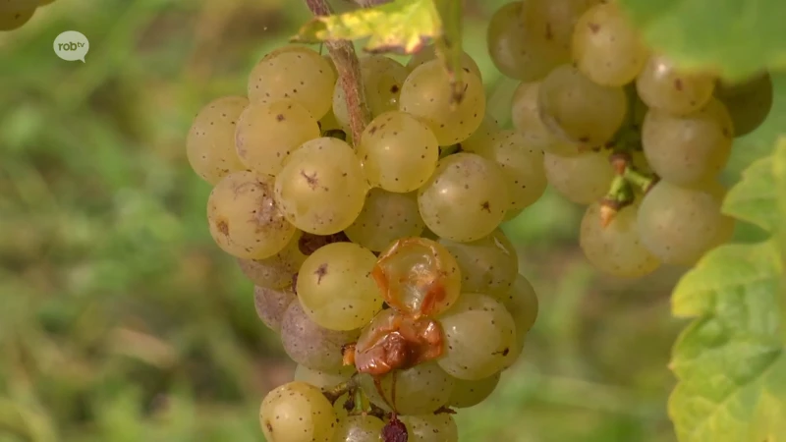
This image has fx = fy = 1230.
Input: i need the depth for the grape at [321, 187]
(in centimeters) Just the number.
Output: 18
